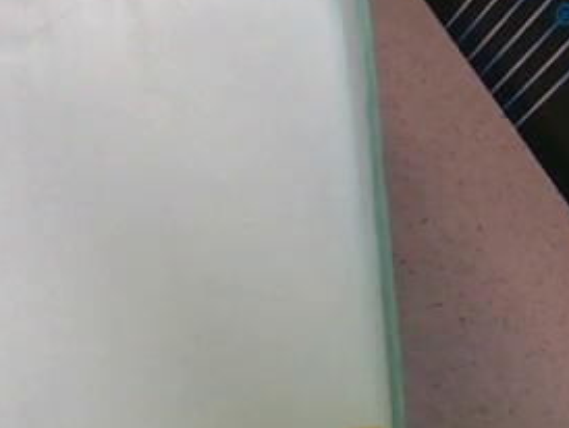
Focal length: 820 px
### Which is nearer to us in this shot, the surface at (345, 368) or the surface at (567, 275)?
the surface at (345, 368)

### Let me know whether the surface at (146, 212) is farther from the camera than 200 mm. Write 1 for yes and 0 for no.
0

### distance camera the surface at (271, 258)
114 mm

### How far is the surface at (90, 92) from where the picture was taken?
117 mm

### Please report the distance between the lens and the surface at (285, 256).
114 mm

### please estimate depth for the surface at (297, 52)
113 mm

